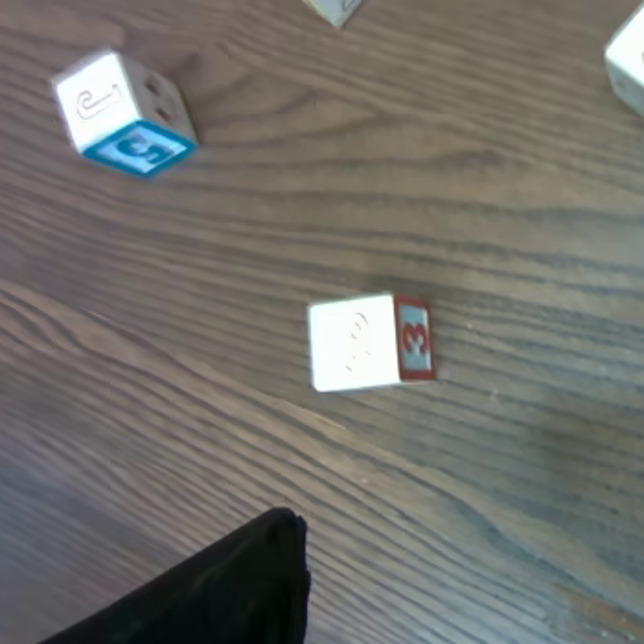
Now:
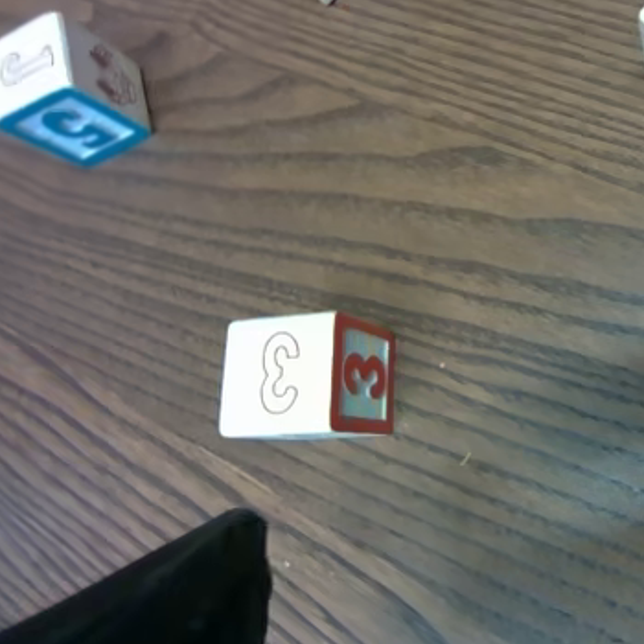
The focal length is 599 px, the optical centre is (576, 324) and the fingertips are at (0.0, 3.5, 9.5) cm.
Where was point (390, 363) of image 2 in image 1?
[429, 327]
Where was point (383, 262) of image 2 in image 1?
[414, 247]
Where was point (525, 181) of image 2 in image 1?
[521, 178]
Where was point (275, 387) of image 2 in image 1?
[353, 353]
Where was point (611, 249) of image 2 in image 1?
[593, 229]
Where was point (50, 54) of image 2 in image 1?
[118, 92]
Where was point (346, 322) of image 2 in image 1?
[400, 300]
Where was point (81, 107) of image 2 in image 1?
[147, 133]
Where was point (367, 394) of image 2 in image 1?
[417, 352]
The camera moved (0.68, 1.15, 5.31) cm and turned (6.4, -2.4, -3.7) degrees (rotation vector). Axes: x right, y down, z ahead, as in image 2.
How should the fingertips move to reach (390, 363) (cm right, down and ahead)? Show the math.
Match in image 1: (429, 327)
Lens distortion: small
Corrected for the turn = (429, 327) rotated by (-6.4, 2.4, 3.7) degrees = (453, 385)
Disparity in x = 453 - 390 = 63 px
Pixels from centre = 453 - 576 = -123 px
Depth = (focal length × move right - pixels from centre × move ahead) / disparity = (599 × 0.68 - (-123) × 5.31) / 63 = (407.32 - (-653.13)) / 63 = 1060.45 / 63 = 16.8 cm
Right of the camera = (x - centre x) × depth / focal length = (390 - 576) × 16.8 / 599 = -5.2 cm
Down from the camera = (y - centre y) × depth / focal length = (363 - 324) × 16.8 / 599 = 1.1 cm
From the fingertips = (right, down, depth) - fingertips = (-5.2, 1.1, 16.8) - (0.0, 3.5, 9.5) = (-5.2, -2.4, 7.3) cm
Between the fingers? no
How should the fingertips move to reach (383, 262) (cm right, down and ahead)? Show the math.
Match in image 1: (414, 247)
Lens distortion: small
Corrected for the turn = (414, 247) rotated by (-6.4, 2.4, 3.7) degrees = (445, 305)
Disparity in x = 445 - 383 = 62 px
Pixels from centre = 445 - 576 = -131 px
Depth = (focal length × move right - pixels from centre × move ahead) / disparity = (599 × 0.68 - (-131) × 5.31) / 62 = (407.32 - (-695.61)) / 62 = 1102.93 / 62 = 17.8 cm
Right of the camera = (x - centre x) × depth / focal length = (383 - 576) × 17.8 / 599 = -5.7 cm
Down from the camera = (y - centre y) × depth / focal length = (262 - 324) × 17.8 / 599 = -1.8 cm
From the fingertips = (right, down, depth) - fingertips = (-5.7, -1.8, 17.8) - (0.0, 3.5, 9.5) = (-5.7, -5.3, 8.3) cm
Between the fingers? no
